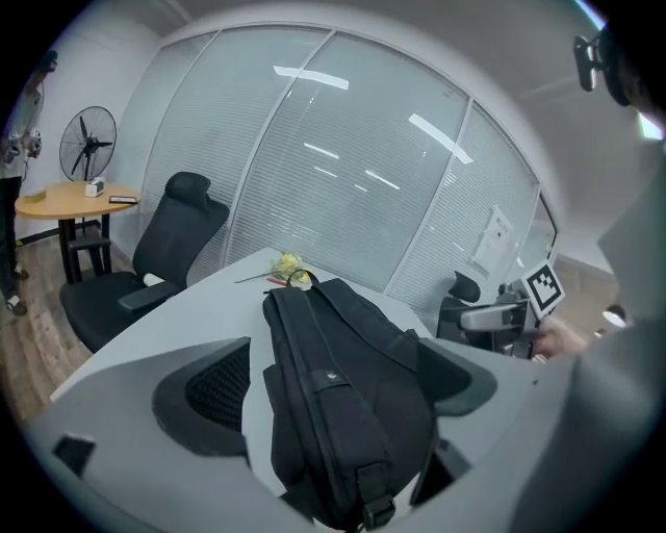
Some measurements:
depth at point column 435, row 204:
851 mm
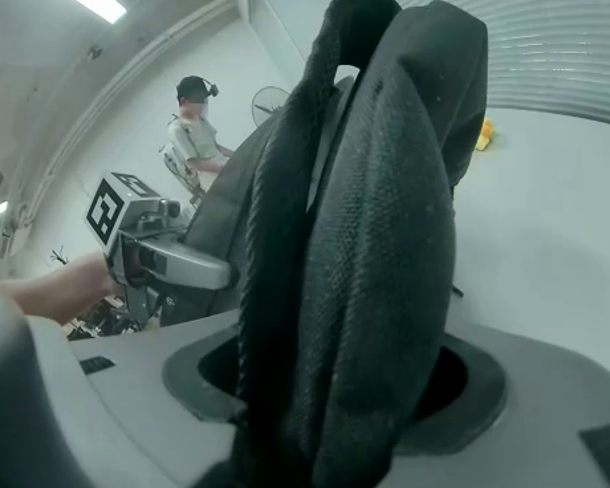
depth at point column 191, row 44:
1885 mm
